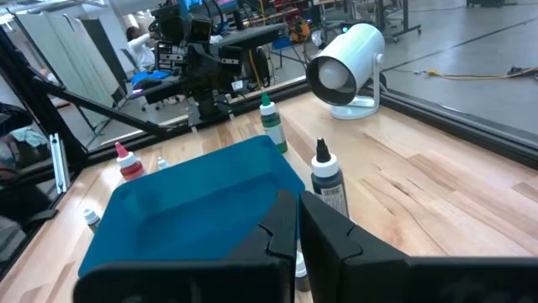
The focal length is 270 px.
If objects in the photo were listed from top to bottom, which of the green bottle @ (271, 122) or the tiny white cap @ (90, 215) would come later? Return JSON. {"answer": "the tiny white cap"}
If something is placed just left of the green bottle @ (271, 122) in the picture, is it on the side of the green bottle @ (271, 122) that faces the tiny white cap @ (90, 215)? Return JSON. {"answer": "yes"}
